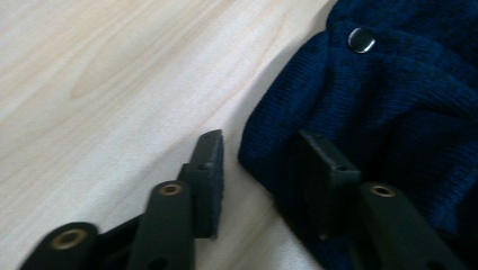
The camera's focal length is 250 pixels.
From this vantage point, how far off is the metal snap in meters? Answer: 0.10 m
the metal snap how wide
Use meters. Answer: 0.01 m
